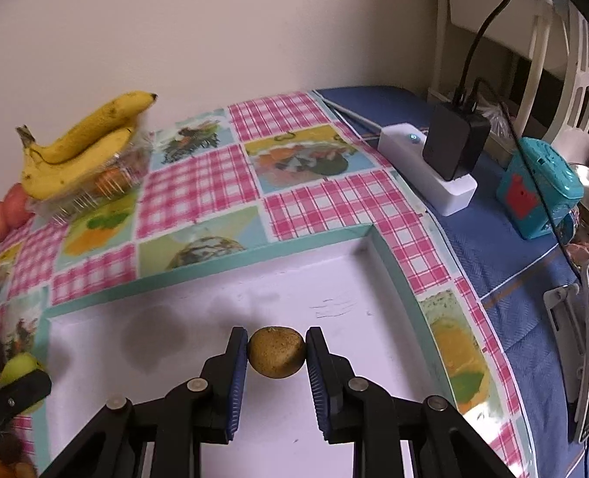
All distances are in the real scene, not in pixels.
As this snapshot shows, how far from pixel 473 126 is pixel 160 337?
285 millimetres

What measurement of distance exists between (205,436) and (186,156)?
1.039 ft

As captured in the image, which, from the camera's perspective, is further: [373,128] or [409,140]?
[373,128]

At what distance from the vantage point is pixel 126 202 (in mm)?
256

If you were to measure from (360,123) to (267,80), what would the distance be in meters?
0.17

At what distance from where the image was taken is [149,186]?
0.27 metres

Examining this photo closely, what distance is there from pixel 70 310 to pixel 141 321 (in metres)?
0.07

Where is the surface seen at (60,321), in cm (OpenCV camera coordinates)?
(-20.7, 6.8, 16.0)

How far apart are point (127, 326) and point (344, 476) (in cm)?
18.6

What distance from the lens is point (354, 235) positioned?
0.18 metres

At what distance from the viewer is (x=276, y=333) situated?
4.40 inches

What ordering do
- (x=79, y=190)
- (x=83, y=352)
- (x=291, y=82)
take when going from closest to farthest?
(x=83, y=352) → (x=79, y=190) → (x=291, y=82)

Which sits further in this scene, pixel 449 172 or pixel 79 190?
pixel 79 190

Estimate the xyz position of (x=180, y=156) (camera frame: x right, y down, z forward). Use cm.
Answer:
(-14.2, -10.8, 30.6)

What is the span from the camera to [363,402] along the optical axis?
0.206 feet

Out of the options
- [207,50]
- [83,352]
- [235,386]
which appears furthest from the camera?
[207,50]

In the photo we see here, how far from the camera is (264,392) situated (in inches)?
5.52

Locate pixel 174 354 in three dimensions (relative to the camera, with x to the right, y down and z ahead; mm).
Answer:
(-82, 78, 156)

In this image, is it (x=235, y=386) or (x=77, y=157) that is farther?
(x=77, y=157)

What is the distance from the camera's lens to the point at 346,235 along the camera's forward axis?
181mm

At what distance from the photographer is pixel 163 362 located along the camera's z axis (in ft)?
0.50

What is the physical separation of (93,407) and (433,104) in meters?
0.60

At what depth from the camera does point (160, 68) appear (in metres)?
0.29
